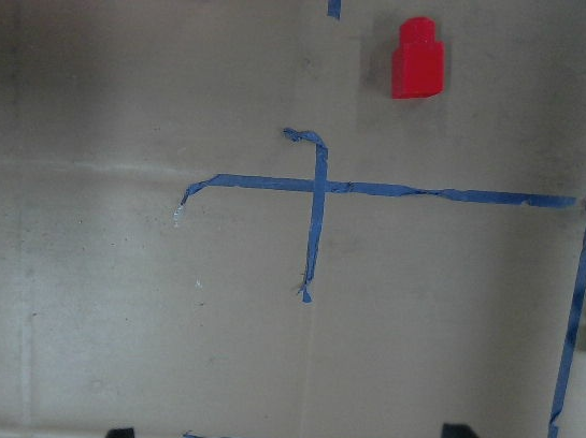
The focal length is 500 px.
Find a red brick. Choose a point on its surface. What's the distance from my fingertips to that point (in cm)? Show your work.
Where the fingertips would meet: at (285, 437), depth ≈ 16.0 cm
Red brick: at (416, 60), depth ≈ 38.0 cm
Ahead = object depth - fingertip depth = 38.0 - 16.0 = 22.0 cm
Right of the fingertips ≈ 11.6 cm
Down from the fingertips ≈ -20.8 cm
Distance = √(ahead² + right² + down²) = √(22.0² + 11.6² + (-20.8)²) = 32.4 cm
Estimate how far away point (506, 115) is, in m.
0.416
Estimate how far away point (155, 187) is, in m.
0.426
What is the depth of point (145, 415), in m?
0.464
